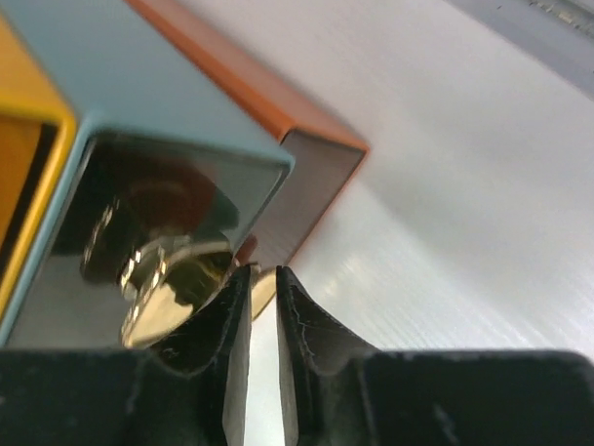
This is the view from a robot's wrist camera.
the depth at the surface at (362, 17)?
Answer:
20.7 cm from the camera.
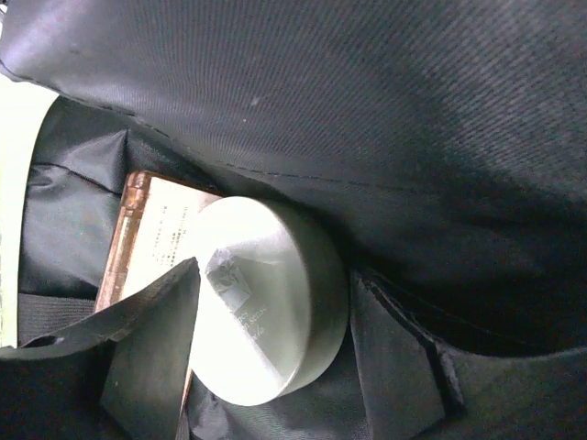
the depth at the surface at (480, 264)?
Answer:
10.0 cm from the camera.
